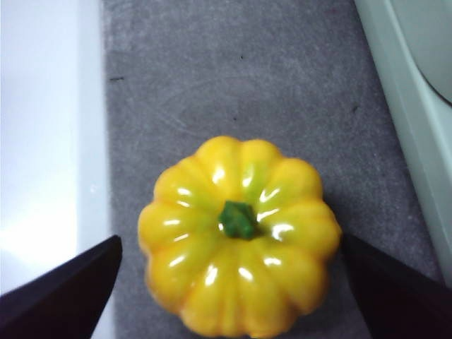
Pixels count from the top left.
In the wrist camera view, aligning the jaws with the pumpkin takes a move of 0 cm to the right and 1 cm up.
